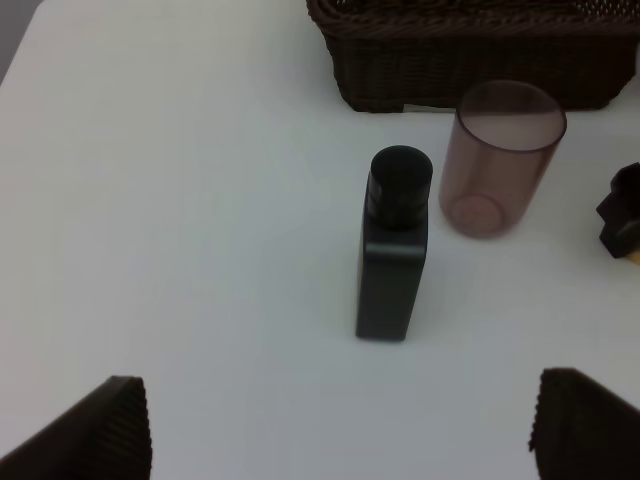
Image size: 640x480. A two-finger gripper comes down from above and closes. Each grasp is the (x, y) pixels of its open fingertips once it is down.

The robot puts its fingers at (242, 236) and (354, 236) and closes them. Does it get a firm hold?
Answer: No

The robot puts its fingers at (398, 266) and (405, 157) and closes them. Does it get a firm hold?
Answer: Yes

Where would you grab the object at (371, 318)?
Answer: [[343, 216], [448, 219]]

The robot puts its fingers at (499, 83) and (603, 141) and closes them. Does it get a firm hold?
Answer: No

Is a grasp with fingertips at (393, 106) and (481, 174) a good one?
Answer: No

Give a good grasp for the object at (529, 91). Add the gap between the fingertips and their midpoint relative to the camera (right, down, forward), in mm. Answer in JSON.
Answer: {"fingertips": [[434, 128], [569, 166]], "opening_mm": 88, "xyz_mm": [114, -62, 395]}

